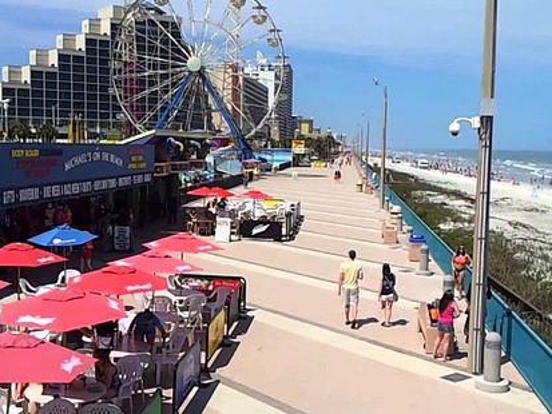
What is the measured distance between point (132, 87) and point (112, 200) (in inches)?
1339

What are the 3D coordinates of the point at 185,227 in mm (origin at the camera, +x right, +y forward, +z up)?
(-3503, 29651, -798)

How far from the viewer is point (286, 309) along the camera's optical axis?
16012 millimetres

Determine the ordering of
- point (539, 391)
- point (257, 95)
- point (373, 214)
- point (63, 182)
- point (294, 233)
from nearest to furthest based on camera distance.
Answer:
point (539, 391)
point (63, 182)
point (294, 233)
point (373, 214)
point (257, 95)

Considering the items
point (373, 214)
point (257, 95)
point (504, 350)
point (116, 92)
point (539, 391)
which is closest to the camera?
point (539, 391)

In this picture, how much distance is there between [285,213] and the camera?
28.1 m

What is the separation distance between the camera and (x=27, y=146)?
17912mm

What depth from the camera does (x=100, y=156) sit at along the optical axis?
74.4ft

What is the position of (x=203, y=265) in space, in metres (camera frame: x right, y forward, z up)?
(-2.00, 21.30, -1.61)

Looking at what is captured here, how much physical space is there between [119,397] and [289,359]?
3.91 meters

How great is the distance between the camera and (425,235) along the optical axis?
985 inches

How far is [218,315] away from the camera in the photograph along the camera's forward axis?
12.5 metres

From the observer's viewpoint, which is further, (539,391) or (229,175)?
(229,175)

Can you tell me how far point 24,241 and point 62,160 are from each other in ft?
8.10

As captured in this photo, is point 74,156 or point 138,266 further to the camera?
point 74,156

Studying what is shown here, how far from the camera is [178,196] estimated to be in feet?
115

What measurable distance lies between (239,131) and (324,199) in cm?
2074

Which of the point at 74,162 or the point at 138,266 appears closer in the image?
the point at 138,266

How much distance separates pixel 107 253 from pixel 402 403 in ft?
45.9

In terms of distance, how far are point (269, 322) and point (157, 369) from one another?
419 cm

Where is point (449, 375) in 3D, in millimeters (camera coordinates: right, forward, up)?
(2601, 11637, -2533)

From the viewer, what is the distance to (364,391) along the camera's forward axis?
1081 centimetres

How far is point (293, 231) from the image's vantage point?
29966 millimetres
